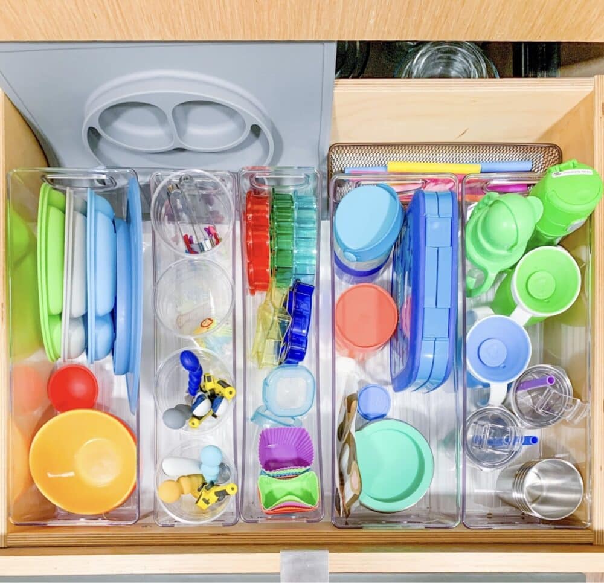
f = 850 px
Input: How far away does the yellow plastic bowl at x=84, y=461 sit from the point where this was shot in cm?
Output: Roughly 96.0 cm from the viewpoint.
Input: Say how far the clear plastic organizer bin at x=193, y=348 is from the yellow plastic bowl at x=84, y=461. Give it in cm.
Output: 17.7 cm or so.
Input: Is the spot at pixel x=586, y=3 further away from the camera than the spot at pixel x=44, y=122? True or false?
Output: false
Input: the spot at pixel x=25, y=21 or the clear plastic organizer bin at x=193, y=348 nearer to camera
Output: It's the spot at pixel x=25, y=21.
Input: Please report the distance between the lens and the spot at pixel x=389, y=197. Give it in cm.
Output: Roughly 92.6 cm from the viewpoint.
